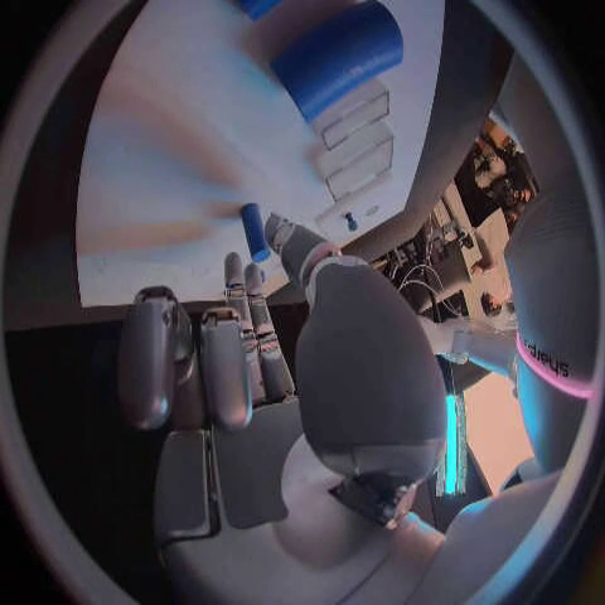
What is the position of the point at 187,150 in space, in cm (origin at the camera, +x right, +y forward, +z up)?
(-6.7, 7.4, 7.3)

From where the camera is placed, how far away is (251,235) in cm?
12.1

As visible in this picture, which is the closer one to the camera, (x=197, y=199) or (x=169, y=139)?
(x=169, y=139)

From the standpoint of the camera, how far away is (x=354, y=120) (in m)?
0.089

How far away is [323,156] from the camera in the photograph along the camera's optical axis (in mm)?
122

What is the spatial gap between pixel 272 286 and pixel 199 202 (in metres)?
0.283

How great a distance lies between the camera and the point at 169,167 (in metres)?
0.075

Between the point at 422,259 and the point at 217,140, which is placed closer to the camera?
the point at 217,140

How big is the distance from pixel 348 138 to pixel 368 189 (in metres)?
0.096

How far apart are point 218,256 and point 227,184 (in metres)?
0.090

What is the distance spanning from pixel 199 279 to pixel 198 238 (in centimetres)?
7.6

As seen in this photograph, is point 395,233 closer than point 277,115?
No

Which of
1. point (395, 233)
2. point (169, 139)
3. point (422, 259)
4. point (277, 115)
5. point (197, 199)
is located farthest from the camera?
point (422, 259)

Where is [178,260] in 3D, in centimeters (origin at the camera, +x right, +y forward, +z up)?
(-12.8, 15.2, 3.5)

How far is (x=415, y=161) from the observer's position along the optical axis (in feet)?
0.532

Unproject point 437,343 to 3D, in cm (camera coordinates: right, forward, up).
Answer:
(39.5, 37.8, -9.5)

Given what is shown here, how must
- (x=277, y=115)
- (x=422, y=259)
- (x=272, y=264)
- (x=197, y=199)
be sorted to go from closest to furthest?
(x=277, y=115), (x=197, y=199), (x=272, y=264), (x=422, y=259)

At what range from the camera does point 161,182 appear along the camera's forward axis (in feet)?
0.259

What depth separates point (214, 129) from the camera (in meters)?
0.072

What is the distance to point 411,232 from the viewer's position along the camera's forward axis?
52.0cm

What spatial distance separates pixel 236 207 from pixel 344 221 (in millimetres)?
161

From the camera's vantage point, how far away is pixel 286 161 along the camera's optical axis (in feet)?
0.385

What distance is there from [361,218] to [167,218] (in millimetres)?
258
